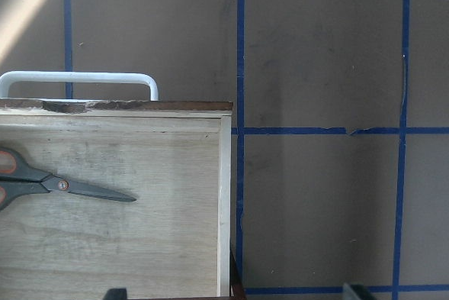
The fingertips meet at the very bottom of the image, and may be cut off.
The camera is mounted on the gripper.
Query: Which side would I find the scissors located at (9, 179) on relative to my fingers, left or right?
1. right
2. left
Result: 2
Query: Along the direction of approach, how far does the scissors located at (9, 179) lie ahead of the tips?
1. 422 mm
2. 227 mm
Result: 2
